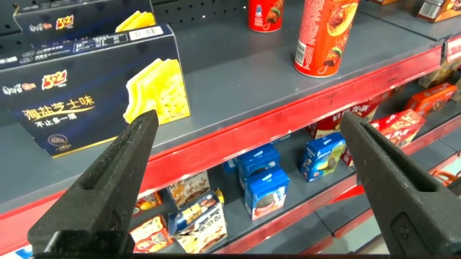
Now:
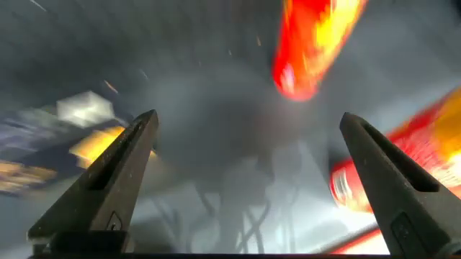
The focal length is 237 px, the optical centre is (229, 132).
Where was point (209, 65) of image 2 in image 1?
[201, 20]
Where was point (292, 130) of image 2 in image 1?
[266, 43]
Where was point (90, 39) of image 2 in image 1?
out of view
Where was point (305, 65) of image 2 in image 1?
out of view
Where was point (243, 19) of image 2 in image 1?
out of view
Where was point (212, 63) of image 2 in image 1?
[204, 19]
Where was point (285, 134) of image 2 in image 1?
[261, 45]
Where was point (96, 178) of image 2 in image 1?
on the gripper
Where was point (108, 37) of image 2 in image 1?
out of view
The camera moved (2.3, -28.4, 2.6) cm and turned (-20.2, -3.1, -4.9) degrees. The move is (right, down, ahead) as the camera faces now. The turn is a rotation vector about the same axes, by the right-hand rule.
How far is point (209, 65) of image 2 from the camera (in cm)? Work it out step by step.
In image 1: (201, 20)
Lens distortion: small
Corrected for the turn = (201, 20) rotated by (20.2, 3.1, 4.9) degrees = (225, -110)
Shift in y = -110 - 65 = -175 px
Pixels from centre = -110 - 132 = -242 px
Depth = (focal length × move down - pixels from centre × move ahead) / shift = (237 × (-28.4) - (-242) × 2.6) / (-175) = (-6730.8 - (-629.2)) / (-175) = -6101.6 / (-175) = 34.9 cm
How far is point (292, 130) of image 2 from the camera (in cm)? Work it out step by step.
In image 1: (266, 43)
Lens distortion: small
Corrected for the turn = (266, 43) rotated by (20.2, 3.1, 4.9) degrees = (303, -69)
Shift in y = -69 - 130 = -199 px
Pixels from centre = -69 - 132 = -201 px
Depth = (focal length × move down - pixels from centre × move ahead) / shift = (237 × (-28.4) - (-201) × 2.6) / (-199) = (-6730.8 - (-522.6)) / (-199) = -6208.2 / (-199) = 31.2 cm
